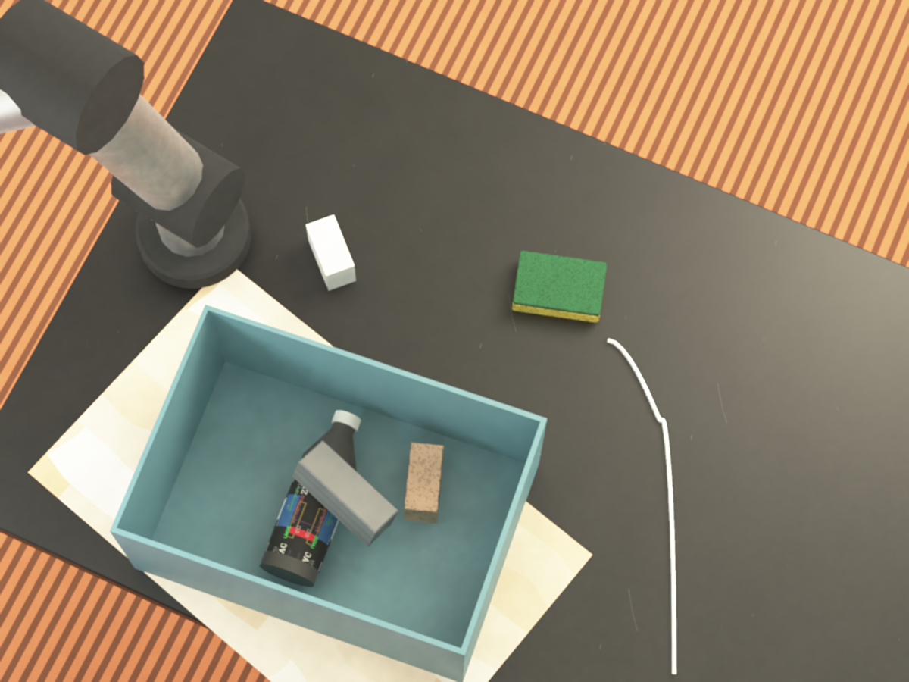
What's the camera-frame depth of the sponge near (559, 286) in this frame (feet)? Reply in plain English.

The distance from the camera to the sponge near (559, 286) is 7.0 ft.

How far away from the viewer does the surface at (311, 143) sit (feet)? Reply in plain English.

The surface at (311, 143) appears at a camera distance of 7.3 ft.

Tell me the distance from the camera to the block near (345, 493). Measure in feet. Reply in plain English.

From the viewpoint of this photo, the block near (345, 493) is 6.5 ft away.

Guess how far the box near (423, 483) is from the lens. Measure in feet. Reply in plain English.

Measured from the camera, the box near (423, 483) is 6.7 ft away.

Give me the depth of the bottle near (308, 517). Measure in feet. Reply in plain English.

The camera depth at the bottle near (308, 517) is 6.6 ft.

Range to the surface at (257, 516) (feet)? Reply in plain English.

The distance between the lens and the surface at (257, 516) is 6.8 ft.

